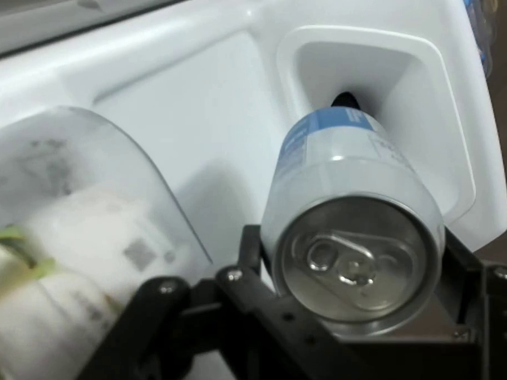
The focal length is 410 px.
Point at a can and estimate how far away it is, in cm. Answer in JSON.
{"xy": [354, 227], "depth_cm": 14.3}
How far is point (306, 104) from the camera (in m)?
0.354
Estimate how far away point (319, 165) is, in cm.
15.2
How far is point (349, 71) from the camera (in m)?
0.339
